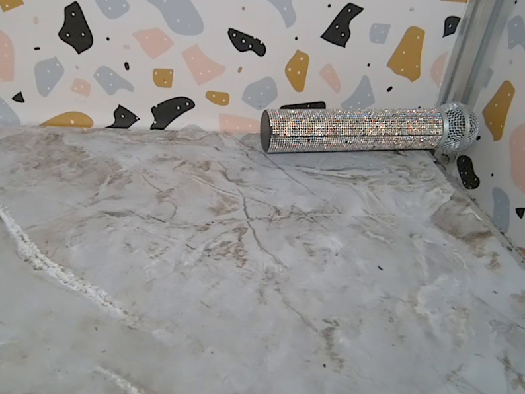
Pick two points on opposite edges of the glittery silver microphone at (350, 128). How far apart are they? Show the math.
Actual size ≈ 22.6 cm
Edges: (260, 128), (477, 128)
Apparent size = 477 − 260 = 217 px
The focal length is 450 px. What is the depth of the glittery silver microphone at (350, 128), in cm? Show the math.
Depth = focal length × actual size / apparent size = 450 × 22.6 / 217 = 46.9 cm
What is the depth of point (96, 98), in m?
0.471
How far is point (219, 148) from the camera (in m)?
0.437
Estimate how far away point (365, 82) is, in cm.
49.2
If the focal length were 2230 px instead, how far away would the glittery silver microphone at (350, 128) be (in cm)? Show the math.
Depth = focal length × actual size / apparent size = 2230 × 22.6 / 217 = 232.2 cm
